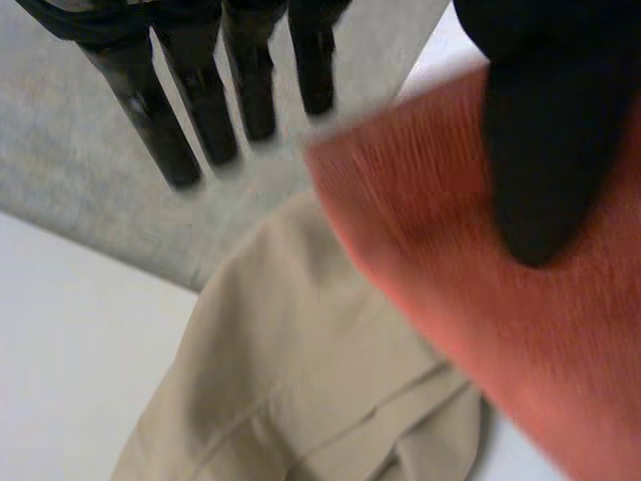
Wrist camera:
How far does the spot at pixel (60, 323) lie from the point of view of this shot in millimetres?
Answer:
Roughly 471 millimeters from the viewpoint.
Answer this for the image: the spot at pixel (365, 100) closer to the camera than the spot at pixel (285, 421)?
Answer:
no
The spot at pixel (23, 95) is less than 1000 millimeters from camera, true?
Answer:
yes
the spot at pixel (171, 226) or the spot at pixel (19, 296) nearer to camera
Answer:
Pretty sure it's the spot at pixel (19, 296).
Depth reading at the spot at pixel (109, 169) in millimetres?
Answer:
It's roughly 532 millimeters from the lens.
